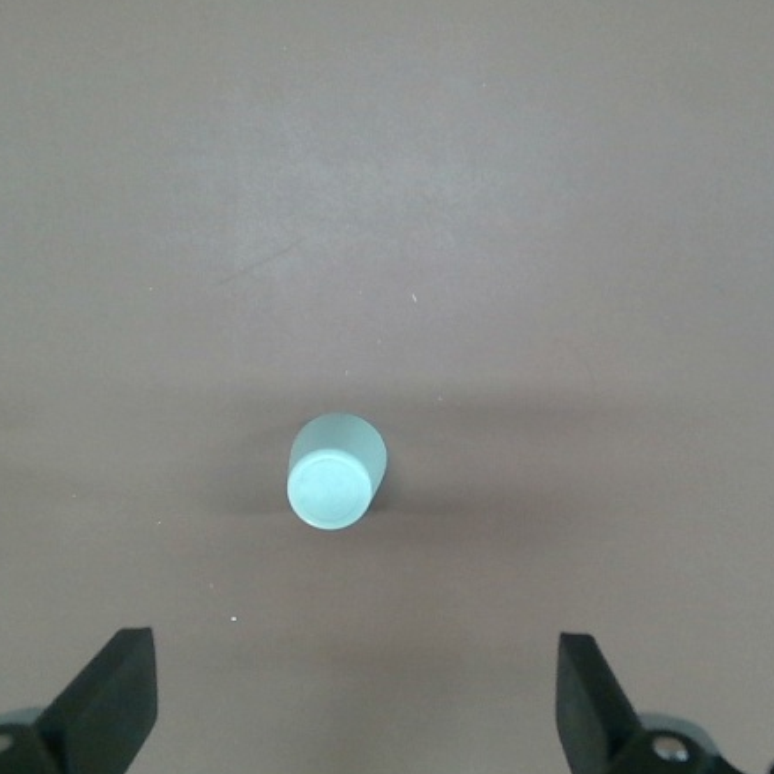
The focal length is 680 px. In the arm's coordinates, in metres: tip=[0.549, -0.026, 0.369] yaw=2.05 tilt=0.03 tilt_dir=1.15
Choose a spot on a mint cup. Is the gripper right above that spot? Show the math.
Mint cup: at (339, 455)
Where the gripper would land: (380, 411)
Error right in the image ≈ -0.027 m
Error up in the image ≈ -0.014 m
Image right, in the arm's axes = (cos(yaw), sin(yaw)) = (cos(2.05), sin(2.05)) = (-0.461, 0.887)
Image up, in the arm's axes = (-sin(yaw), cos(yaw)) = (-0.887, -0.461)
Move = error right × image right + error up × image up = -0.027 × (-0.461, 0.887) + (-0.014) × (-0.887, -0.461) = (0.025, -0.017) m
New position = tip + move = (0.549, -0.026) + (0.025, -0.017) = (0.574, -0.043) m
Distance to move = √(0.025² + (-0.017)²) = 0.030 m
Lined up (within 0.02 m)? 0.030 ≥ 0.02, so no
